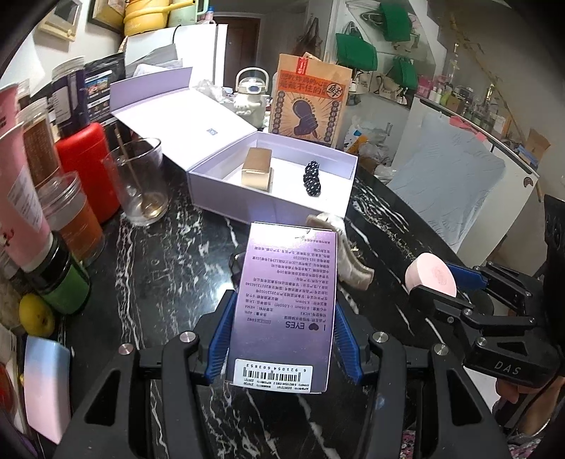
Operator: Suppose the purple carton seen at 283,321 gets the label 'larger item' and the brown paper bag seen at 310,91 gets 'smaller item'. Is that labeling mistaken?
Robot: yes
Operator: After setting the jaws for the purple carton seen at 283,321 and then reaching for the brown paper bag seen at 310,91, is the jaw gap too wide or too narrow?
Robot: too narrow
